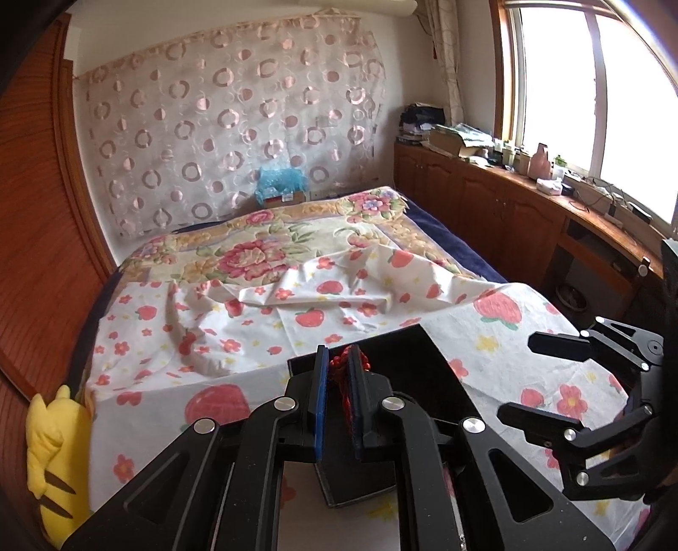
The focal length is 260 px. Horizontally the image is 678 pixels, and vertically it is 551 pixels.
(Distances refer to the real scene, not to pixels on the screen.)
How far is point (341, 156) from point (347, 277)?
1396 mm

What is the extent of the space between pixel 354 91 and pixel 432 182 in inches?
35.84

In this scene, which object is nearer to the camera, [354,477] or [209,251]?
[354,477]

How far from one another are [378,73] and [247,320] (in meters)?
1.99

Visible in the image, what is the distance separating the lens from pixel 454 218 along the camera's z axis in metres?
1.59

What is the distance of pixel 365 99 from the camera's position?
159.2 centimetres

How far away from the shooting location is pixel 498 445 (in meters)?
0.05

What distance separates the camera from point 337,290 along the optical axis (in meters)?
0.79

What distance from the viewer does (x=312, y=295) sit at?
76.1 cm

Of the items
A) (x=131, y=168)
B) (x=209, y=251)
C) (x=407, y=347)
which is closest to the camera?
(x=407, y=347)

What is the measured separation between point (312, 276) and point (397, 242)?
1.278ft

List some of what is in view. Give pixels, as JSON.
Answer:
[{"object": "yellow plush toy", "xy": [55, 457]}]

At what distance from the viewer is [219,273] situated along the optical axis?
35.14 inches

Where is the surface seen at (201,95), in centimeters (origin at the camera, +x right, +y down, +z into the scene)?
(-92.1, -129.5, 120.5)

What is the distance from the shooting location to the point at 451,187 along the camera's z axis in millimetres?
1512

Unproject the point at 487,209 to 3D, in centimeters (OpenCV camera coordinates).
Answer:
(86.5, -45.7, 128.9)

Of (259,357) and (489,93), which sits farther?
(489,93)

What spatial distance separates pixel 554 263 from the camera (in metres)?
1.00
